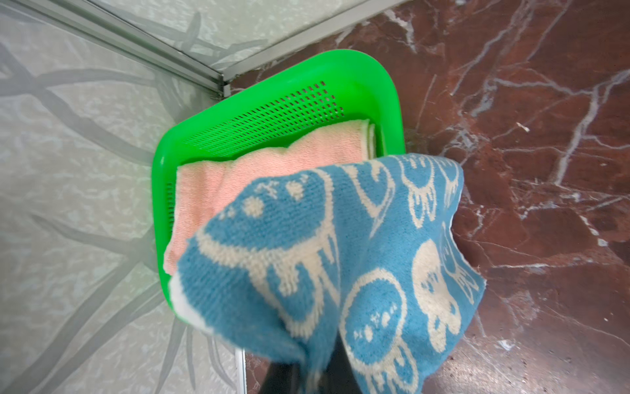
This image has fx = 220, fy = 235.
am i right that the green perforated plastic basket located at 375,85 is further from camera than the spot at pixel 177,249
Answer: no
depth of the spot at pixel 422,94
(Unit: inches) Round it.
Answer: Roughly 10 in from the viewpoint.
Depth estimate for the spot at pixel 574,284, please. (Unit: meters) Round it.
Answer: Maybe 0.20 m.
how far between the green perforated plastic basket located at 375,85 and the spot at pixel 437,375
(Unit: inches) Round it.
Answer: About 12 in.
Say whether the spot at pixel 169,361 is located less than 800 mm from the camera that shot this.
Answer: yes
